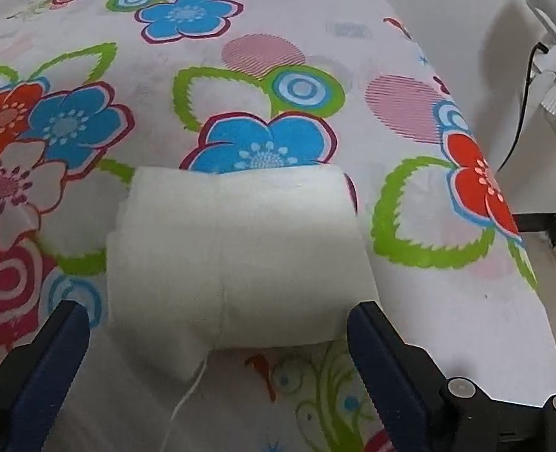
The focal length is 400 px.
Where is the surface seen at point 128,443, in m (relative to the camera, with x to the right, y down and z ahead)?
(-0.046, 0.072, 0.109)

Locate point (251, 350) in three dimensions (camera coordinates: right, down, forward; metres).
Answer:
(-0.008, 0.043, 0.133)

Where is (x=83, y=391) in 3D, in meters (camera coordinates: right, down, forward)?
(-0.065, 0.059, 0.116)

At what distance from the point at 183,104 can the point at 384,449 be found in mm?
189

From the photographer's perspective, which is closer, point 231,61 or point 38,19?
point 231,61

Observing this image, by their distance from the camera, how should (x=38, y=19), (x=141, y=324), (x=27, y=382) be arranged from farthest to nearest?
1. (x=38, y=19)
2. (x=141, y=324)
3. (x=27, y=382)

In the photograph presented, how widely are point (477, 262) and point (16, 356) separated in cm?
17.4

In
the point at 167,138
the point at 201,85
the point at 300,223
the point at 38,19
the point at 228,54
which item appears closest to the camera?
the point at 300,223

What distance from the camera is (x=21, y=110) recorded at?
0.20 m

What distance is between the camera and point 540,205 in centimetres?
97.7

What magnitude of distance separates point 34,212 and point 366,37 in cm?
24.9

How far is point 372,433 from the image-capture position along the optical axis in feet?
0.39

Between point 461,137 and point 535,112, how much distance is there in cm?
40.0

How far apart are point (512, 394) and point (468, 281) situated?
0.172 ft

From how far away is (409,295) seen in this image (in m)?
0.15

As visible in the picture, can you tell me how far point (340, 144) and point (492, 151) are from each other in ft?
2.42

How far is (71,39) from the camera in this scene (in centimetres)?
24.7

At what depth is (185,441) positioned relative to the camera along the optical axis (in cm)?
11.2

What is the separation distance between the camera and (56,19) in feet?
0.88

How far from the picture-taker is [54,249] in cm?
14.7

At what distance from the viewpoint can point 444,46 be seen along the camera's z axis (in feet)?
1.85

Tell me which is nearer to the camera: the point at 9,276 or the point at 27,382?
the point at 27,382

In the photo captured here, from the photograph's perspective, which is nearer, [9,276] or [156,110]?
[9,276]
